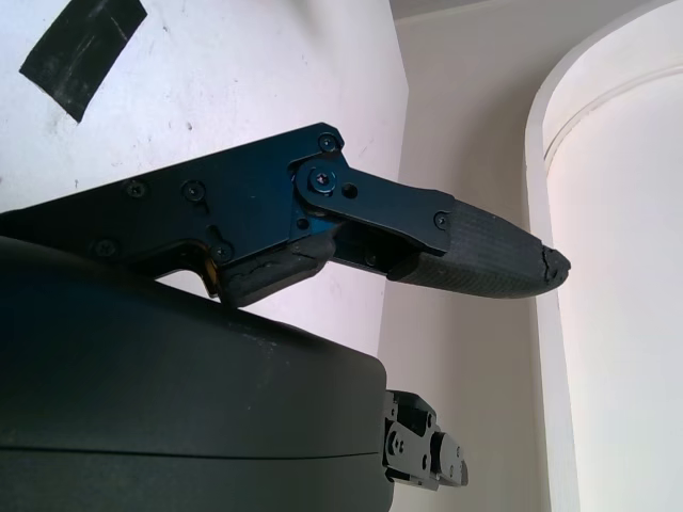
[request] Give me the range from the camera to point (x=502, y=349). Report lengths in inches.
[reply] 30.4
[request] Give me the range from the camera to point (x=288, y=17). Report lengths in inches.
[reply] 15.5
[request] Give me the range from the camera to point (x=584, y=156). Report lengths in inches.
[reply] 40.0
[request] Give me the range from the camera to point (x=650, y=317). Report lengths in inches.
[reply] 30.9
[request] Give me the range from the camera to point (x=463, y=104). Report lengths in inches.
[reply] 39.4
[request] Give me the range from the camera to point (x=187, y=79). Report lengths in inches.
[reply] 10.4
